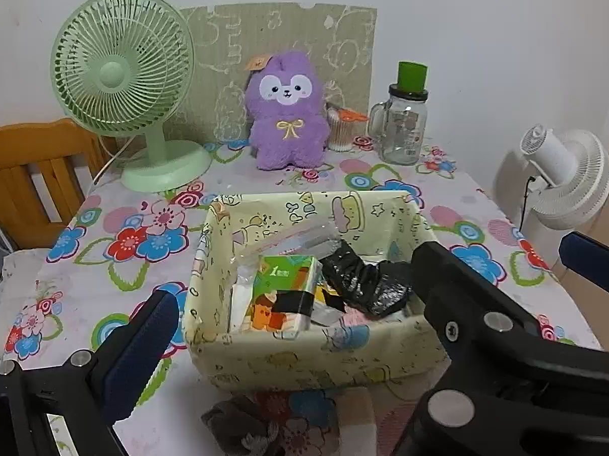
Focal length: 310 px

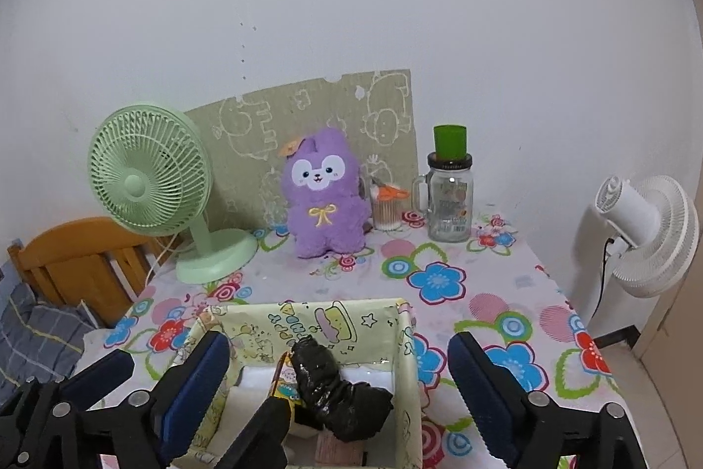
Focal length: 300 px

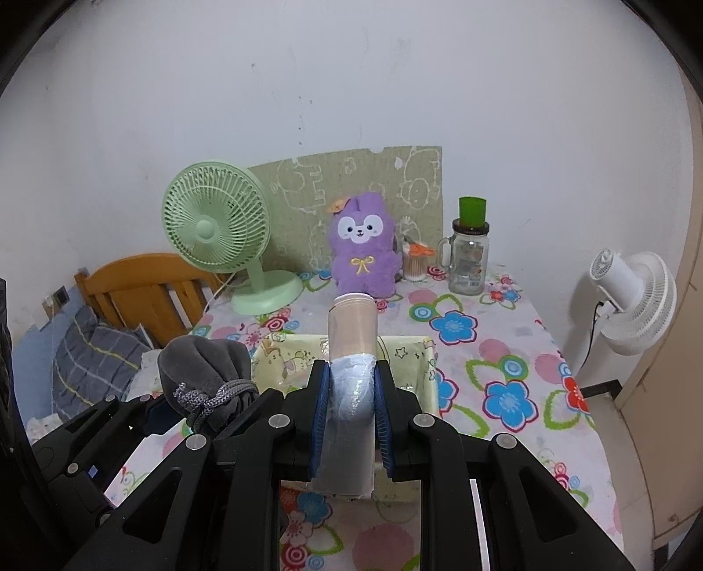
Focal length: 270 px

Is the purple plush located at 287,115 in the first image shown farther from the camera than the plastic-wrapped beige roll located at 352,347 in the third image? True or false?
true
